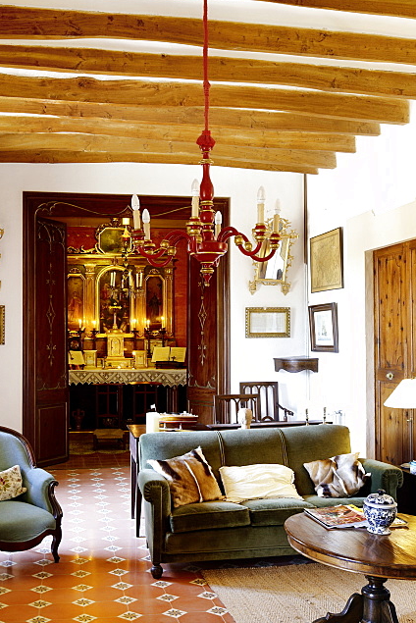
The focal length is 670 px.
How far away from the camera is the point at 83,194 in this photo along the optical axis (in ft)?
27.5

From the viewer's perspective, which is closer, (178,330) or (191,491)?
(191,491)

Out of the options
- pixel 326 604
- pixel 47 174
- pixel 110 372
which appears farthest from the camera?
pixel 110 372

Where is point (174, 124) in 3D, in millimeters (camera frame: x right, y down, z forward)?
(-327, -1785, 6440)

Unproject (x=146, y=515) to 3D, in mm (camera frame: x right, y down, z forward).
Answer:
(-457, 1514, 4960)

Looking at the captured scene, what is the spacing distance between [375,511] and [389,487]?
1514 millimetres

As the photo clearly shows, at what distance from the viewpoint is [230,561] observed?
16.4 feet

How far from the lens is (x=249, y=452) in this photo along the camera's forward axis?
5.37m

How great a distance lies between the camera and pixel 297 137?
7.47 m

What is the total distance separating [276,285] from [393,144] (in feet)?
9.17

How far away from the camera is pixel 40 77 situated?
19.2ft

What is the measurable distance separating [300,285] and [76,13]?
525cm

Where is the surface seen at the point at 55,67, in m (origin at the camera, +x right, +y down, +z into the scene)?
(-1.17, -1.87, 5.11)

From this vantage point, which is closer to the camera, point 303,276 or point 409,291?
point 409,291

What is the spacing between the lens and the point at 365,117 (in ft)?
20.6

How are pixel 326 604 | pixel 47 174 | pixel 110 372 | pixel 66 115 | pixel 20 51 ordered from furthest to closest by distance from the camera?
1. pixel 110 372
2. pixel 47 174
3. pixel 66 115
4. pixel 20 51
5. pixel 326 604

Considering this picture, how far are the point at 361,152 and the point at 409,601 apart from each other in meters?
4.73

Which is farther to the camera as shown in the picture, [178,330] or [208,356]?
[178,330]

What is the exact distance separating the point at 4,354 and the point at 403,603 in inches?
216

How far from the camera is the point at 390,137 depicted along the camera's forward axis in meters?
6.73

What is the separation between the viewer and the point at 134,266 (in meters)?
12.0

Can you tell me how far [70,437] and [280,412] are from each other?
386 cm

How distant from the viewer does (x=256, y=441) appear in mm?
5418
